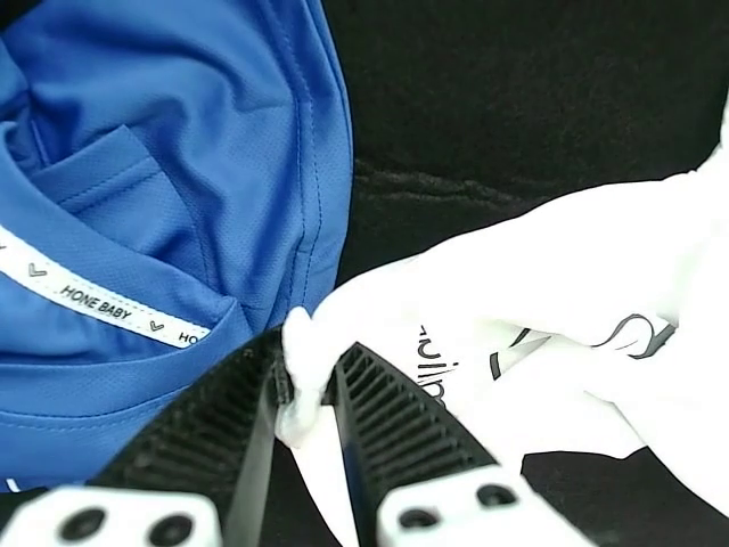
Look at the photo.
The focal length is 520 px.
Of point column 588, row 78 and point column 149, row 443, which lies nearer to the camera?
That's point column 149, row 443.
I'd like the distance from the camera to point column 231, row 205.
18.2 centimetres, roughly.
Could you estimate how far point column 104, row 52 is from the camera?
Depth: 17.0 centimetres.
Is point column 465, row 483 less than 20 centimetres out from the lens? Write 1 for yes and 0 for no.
1
